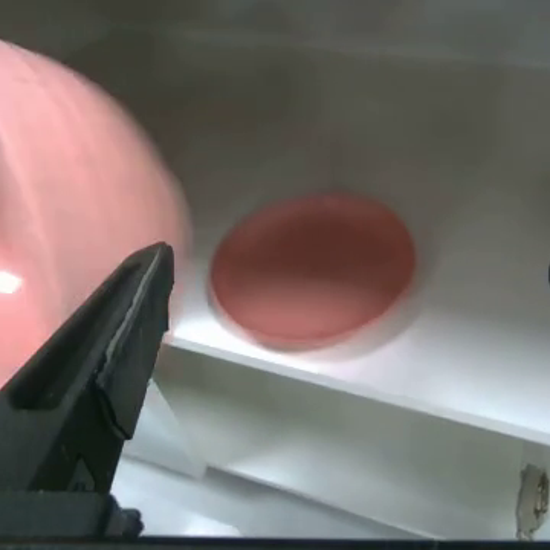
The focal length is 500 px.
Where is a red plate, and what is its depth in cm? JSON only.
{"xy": [315, 268], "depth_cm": 43.3}
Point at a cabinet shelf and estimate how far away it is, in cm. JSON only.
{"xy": [347, 375], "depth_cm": 37.7}
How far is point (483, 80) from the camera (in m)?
0.672
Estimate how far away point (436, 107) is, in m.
0.639
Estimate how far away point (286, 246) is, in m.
0.449
